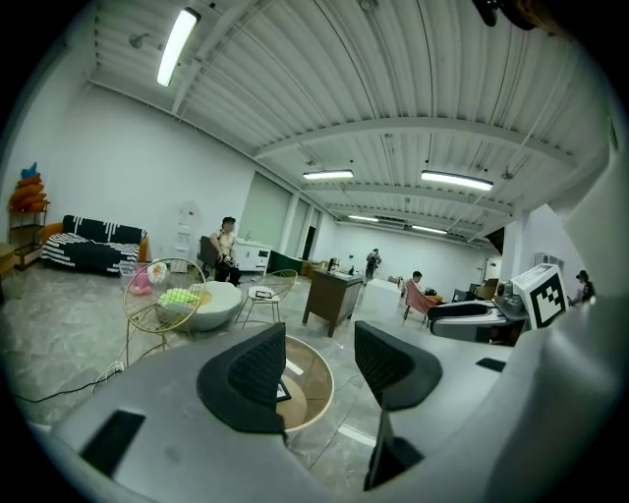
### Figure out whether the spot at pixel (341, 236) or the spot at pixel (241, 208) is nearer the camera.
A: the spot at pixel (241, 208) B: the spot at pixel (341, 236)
A: the spot at pixel (241, 208)

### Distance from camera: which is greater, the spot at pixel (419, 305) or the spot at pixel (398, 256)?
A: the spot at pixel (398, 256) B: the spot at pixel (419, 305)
A: the spot at pixel (398, 256)

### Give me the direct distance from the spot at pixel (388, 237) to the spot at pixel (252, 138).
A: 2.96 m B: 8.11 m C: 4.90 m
C: 4.90 m

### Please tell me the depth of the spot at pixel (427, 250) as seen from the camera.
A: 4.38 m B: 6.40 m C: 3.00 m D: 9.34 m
A: 4.38 m

